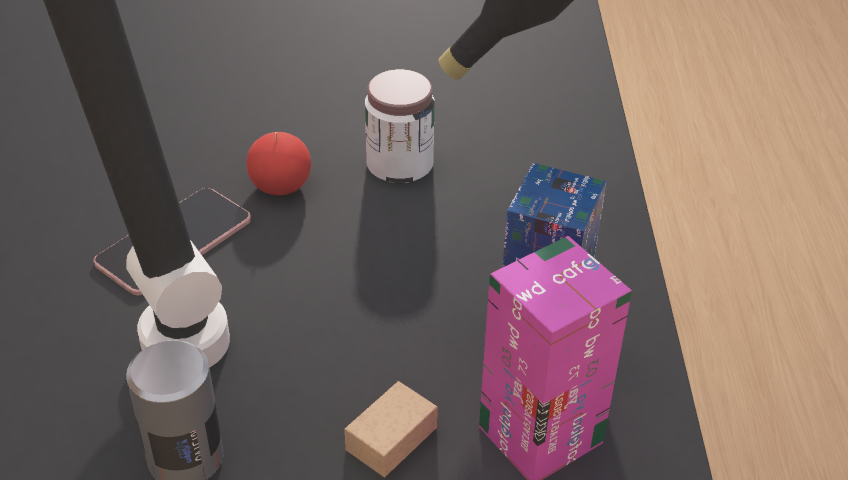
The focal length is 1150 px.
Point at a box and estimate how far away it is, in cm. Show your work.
Pixel: (391, 428)
Edges: (358, 458), (423, 397)
Apparent span = √((423 − 358)² + (458 − 397)²) = 89 px
Physical span ≈ 7.8 cm
Distance = focal length × physical span / apparent span = 1150 × 7.8 / 89 = 100.8 cm
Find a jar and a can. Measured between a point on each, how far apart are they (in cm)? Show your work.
Jar: at (399, 126), depth ≈ 123.4 cm
Can: at (176, 411), depth ≈ 91.6 cm
Offset across the image ≈ 31.1 cm
Depth offset = 123.4 − 91.6 = 31.8 cm
Total distance = √(offset across the image² + depth offset²) = √(31.1² + 31.8²) = 44.5 cm
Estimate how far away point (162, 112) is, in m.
1.389
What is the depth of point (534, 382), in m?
0.917
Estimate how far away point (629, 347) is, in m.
1.115
